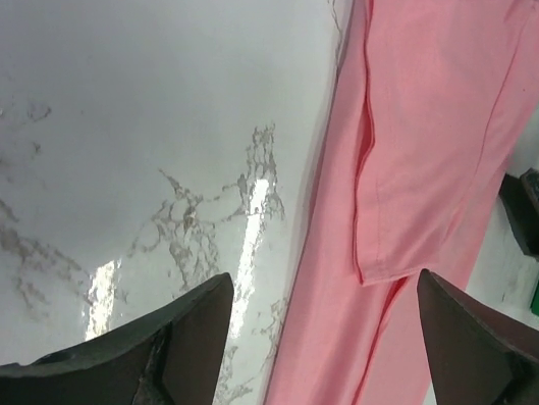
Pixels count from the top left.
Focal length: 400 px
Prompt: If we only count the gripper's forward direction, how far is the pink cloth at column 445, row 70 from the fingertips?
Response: 6.3in

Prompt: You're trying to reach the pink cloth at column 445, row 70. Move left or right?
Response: right

